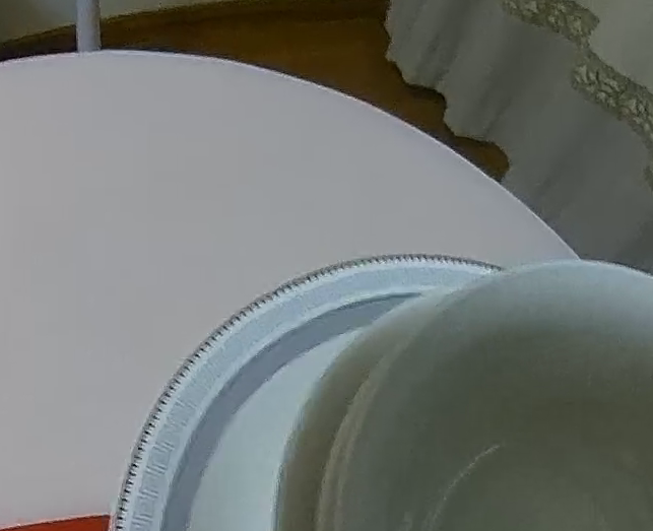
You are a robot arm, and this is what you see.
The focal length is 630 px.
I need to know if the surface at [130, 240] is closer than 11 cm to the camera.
no

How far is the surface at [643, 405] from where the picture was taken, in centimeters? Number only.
12.9

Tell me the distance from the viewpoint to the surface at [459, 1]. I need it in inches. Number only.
45.3

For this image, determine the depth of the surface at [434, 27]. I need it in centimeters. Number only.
122.4

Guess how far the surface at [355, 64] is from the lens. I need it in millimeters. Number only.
1407

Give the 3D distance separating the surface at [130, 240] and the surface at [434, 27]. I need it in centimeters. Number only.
113.3

